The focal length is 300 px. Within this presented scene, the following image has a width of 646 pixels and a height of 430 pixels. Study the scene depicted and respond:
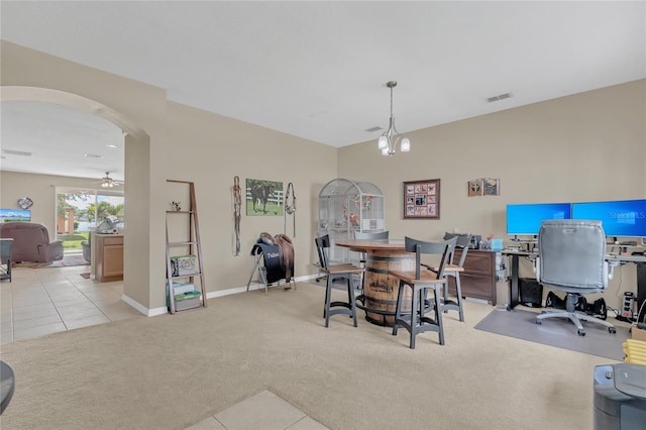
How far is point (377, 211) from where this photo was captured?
5.97m

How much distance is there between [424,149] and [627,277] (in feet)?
10.6

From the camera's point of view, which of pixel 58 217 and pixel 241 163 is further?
pixel 58 217

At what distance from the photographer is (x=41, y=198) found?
32.3 ft

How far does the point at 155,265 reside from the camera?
12.3 feet

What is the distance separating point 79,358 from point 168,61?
9.77 ft

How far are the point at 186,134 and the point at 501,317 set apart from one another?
494 centimetres

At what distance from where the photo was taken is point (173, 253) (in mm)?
4293

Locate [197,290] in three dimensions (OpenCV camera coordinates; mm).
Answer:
(-1806, 1081, 4246)

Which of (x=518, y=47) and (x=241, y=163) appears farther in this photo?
(x=241, y=163)

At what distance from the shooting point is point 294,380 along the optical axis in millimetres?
2223

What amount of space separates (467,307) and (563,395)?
2124 millimetres

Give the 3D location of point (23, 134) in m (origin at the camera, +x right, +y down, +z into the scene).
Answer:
(-5.67, -1.52, 5.60)

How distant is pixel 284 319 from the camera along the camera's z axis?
141 inches

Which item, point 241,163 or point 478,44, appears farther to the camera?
point 241,163

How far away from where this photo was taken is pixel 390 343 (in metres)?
2.87

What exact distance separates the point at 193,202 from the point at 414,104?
3.54m

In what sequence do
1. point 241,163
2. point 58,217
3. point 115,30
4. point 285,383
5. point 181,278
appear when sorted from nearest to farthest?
point 285,383 → point 115,30 → point 181,278 → point 241,163 → point 58,217

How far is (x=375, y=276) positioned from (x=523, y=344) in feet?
5.02

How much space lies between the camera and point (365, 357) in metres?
2.58

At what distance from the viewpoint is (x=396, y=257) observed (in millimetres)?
3252

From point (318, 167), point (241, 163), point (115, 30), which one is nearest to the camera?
point (115, 30)

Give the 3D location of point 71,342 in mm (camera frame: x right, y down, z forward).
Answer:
(-2481, 1258, 2910)
